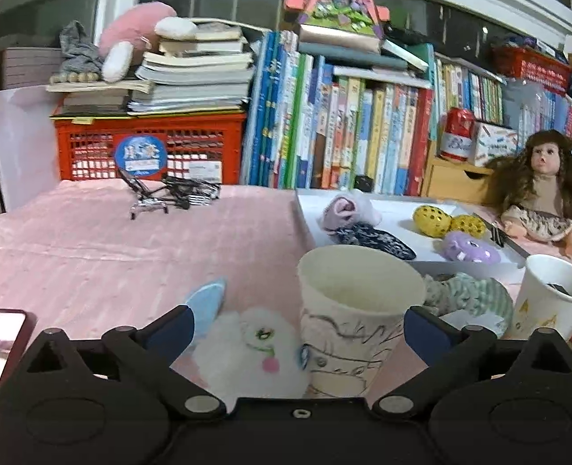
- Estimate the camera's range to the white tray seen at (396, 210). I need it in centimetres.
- Around 53.8cm.
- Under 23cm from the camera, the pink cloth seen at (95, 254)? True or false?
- False
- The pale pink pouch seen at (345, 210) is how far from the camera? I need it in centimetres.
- That's 41.8cm.
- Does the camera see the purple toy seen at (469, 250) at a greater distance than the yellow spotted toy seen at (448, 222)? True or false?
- False
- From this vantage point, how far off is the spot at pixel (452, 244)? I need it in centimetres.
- 37.8cm from the camera.
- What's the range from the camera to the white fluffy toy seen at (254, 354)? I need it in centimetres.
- That's 18.7cm.
